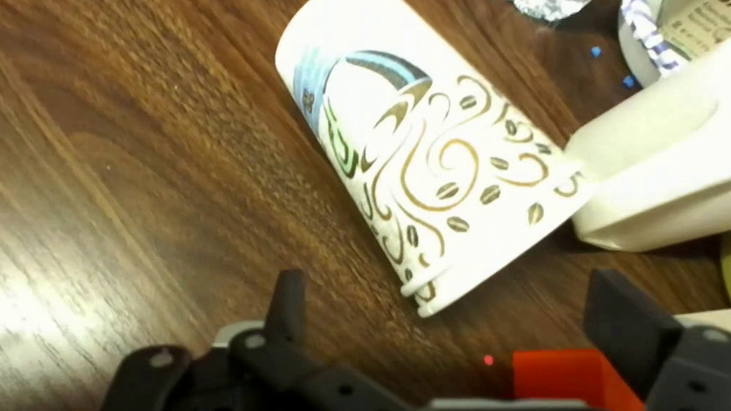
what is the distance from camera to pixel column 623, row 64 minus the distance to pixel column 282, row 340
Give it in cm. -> 21.0 cm.
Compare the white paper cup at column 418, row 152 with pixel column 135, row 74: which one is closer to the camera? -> The white paper cup at column 418, row 152.
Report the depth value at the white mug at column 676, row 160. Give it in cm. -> 20.8 cm.
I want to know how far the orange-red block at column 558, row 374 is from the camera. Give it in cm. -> 22.6 cm.
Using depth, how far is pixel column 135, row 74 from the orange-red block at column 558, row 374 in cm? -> 22.6 cm.
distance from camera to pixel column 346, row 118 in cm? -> 19.8 cm.
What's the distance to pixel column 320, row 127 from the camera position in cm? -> 21.1 cm.
